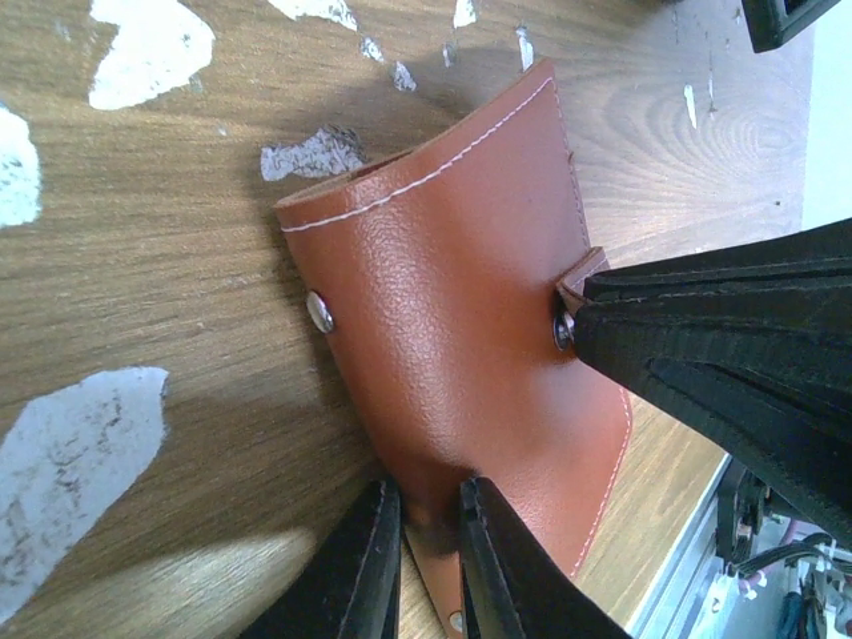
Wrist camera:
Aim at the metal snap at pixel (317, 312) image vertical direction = up
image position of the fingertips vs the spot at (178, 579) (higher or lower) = higher
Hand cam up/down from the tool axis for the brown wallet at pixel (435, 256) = up
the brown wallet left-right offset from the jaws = right by 0.1 cm
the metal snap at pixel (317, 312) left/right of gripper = left
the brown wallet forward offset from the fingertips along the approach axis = 0.6 cm
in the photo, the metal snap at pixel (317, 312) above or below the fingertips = above
